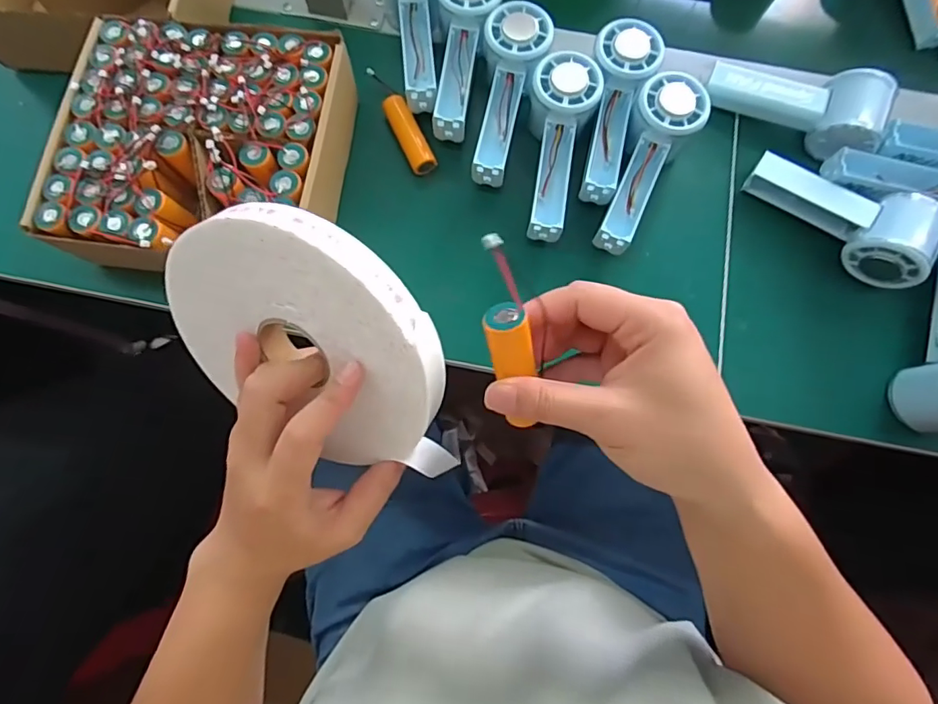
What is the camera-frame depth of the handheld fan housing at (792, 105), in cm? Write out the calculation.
Edge pixels: (707, 90), (894, 99)
True span across the line of sight ≈ 16.5 cm
Apparent span = √((894 − 707)² + (99 − 90)²) = 187 px
Focal length ≈ 510 px
Distance from the camera = focal length × true span ÷ apparent span = 510 × 16.5 ÷ 187 = 45.0 cm
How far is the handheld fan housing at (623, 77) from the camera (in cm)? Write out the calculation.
Edge pixels: (636, 19), (590, 203)
True span across the line of sight ≈ 16.1 cm
Apparent span = √((636 − 590)² + (203 − 19)²) = 190 px
Distance from the camera = focal length × true span ÷ apparent span = 510 × 16.1 ÷ 190 = 43.2 cm
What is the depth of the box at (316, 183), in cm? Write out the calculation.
Edge pixels: (40, 154), (350, 152)
True span across the line of sight ≈ 24.5 cm
Apparent span = √((350 − 40)² + (154 − 152)²) = 310 px
Distance from the camera = focal length × true span ÷ apparent span = 510 × 24.5 ÷ 310 = 40.3 cm
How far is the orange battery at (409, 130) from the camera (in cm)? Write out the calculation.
Edge pixels: (389, 95), (428, 173)
True span across the line of sight ≈ 7.7 cm
Apparent span = √((428 − 389)² + (173 − 95)²) = 87 px
Distance from the camera = focal length × true span ÷ apparent span = 510 × 7.7 ÷ 87 = 45.1 cm
